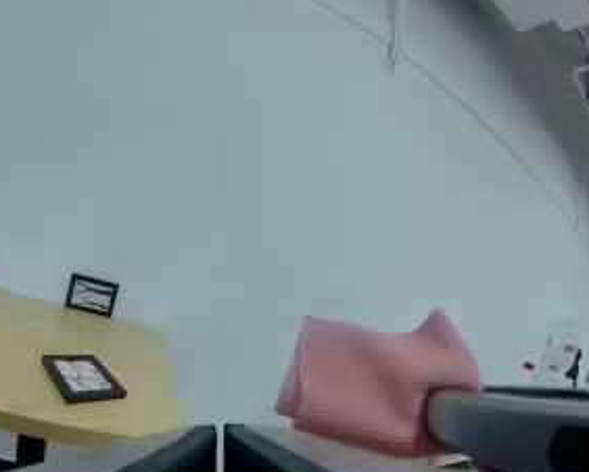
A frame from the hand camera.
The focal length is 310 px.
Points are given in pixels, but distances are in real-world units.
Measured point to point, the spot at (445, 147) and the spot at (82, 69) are 153.8 cm apart.
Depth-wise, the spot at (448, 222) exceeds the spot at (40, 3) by 81.3 cm.
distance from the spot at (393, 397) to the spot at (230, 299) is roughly 92.4 cm
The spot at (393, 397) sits 14.4 cm from the camera.
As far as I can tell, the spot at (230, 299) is 102.0 cm from the camera.
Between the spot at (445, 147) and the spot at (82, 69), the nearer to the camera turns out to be the spot at (82, 69).
